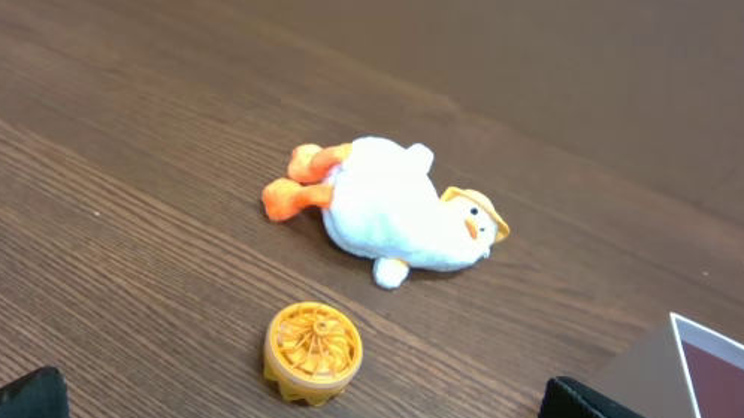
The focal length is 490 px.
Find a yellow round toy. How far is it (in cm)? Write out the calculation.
Location: (312, 353)
Edges: (312, 302), (312, 405)
Apparent size = 405 − 302 = 103 px
True size ≈ 5.4 cm
Distance from the camera = focal length × true size ÷ apparent size = 490 × 5.4 ÷ 103 = 25.7 cm
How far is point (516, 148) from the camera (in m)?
0.537
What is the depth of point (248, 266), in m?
0.313
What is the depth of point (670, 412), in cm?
21.4
